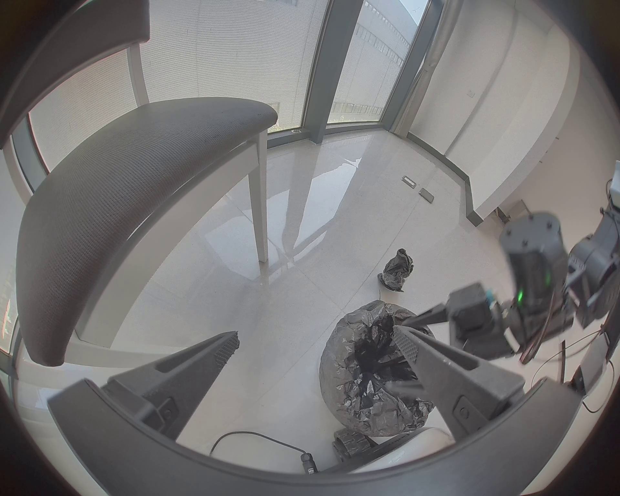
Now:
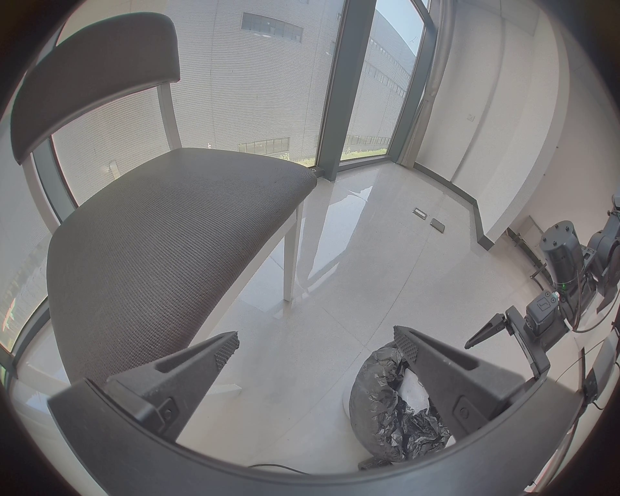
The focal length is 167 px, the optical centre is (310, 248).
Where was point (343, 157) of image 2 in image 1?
[331, 120]
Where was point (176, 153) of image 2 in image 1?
[142, 108]
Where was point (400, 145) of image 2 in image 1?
[394, 114]
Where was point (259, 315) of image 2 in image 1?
[233, 277]
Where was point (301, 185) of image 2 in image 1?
[255, 117]
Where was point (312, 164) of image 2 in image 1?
[298, 125]
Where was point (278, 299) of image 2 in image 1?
[254, 261]
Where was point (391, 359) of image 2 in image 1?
[362, 321]
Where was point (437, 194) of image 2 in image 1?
[429, 166]
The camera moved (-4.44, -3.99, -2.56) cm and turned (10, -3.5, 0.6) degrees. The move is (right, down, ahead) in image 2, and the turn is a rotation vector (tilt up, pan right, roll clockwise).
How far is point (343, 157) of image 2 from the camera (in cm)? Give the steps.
Same point in image 1: (331, 120)
Lens distortion: too large to triangulate
Estimated depth ≈ 140.3 cm
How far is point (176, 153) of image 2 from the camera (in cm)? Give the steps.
Same point in image 1: (142, 108)
Lens distortion: too large to triangulate
Estimated depth ≈ 25.7 cm
